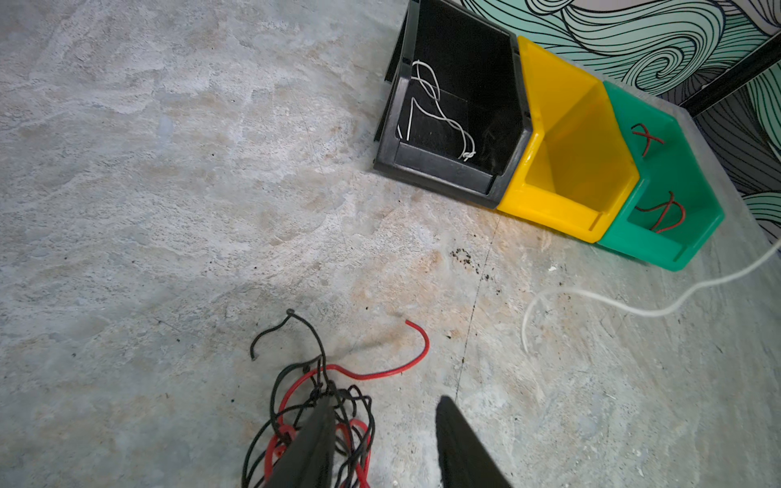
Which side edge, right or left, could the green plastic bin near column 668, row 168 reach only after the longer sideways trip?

left

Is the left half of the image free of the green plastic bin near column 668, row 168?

yes

